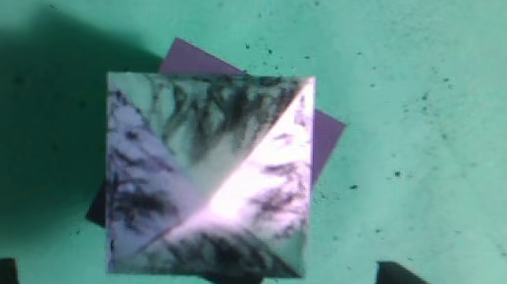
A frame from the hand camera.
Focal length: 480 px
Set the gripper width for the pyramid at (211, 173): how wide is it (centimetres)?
5.1 centimetres

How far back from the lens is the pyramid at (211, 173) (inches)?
4.6 inches

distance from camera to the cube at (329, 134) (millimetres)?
147 millimetres

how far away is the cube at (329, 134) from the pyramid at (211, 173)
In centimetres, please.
4.8 centimetres

